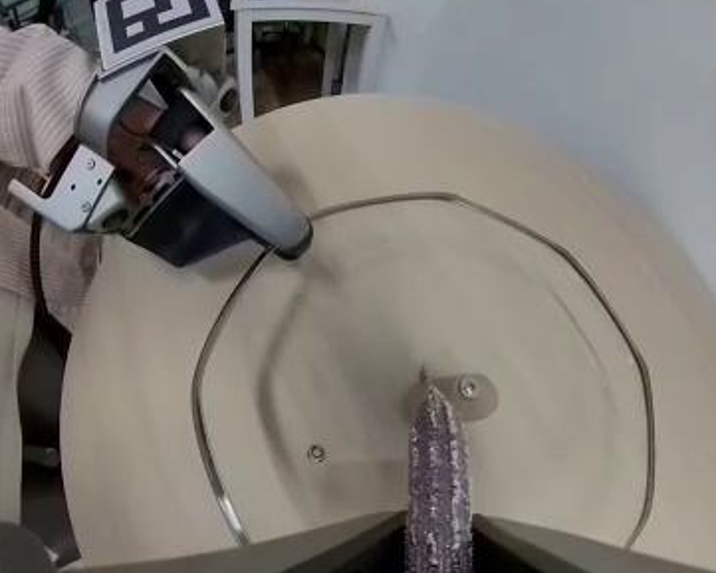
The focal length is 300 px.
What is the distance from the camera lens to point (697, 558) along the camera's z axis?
0.314 ft

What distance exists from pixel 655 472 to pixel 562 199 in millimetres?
427

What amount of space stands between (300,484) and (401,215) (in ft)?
0.903

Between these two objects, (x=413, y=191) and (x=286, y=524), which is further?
(x=413, y=191)

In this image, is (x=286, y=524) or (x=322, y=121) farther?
(x=322, y=121)

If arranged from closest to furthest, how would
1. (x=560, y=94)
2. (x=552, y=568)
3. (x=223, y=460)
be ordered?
(x=552, y=568)
(x=223, y=460)
(x=560, y=94)

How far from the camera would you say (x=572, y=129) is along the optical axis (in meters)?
0.668

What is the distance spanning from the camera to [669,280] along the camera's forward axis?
35.4 cm

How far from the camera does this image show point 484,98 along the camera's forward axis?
0.944 metres

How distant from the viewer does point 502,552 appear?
5.4 centimetres

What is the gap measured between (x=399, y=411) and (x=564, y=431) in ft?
0.494

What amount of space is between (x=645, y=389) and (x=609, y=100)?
29.33 inches

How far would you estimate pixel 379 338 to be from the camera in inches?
9.46

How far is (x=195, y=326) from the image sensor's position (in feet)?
0.756

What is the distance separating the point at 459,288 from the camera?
28.2 centimetres

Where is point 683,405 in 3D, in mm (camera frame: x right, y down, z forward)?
(402, 130, 212)

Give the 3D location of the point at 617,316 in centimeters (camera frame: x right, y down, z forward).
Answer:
(32.1, 2.2, 28.5)
